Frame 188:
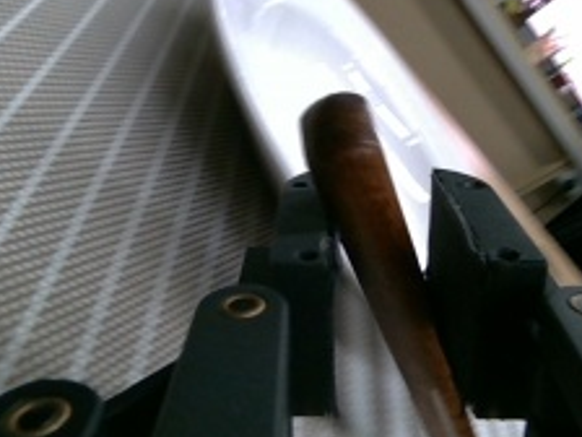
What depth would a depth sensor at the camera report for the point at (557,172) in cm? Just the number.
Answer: 205.9
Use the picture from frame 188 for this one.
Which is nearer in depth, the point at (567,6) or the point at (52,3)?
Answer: point at (52,3)
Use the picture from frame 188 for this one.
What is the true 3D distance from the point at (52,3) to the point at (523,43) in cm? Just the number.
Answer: 196.5
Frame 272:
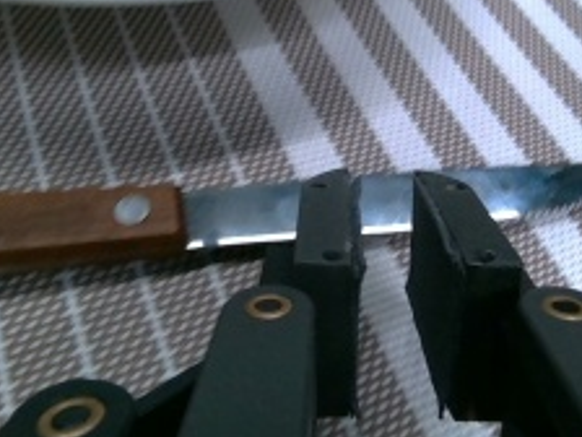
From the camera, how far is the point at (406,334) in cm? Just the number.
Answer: 11.4
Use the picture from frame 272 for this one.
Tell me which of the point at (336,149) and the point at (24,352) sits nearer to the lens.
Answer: point at (24,352)
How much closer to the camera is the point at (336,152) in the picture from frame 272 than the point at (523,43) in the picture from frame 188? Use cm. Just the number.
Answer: 171.8
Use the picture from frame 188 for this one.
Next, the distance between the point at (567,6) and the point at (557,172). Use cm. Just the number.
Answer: 62.6
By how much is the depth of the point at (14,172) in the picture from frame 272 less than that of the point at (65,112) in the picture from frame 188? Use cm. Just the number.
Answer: 3.3
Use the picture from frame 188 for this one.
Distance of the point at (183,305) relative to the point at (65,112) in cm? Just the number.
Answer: 6.0
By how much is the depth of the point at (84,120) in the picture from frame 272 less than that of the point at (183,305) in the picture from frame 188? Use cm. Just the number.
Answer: 2.2
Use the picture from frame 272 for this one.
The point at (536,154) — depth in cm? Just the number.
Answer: 13.9
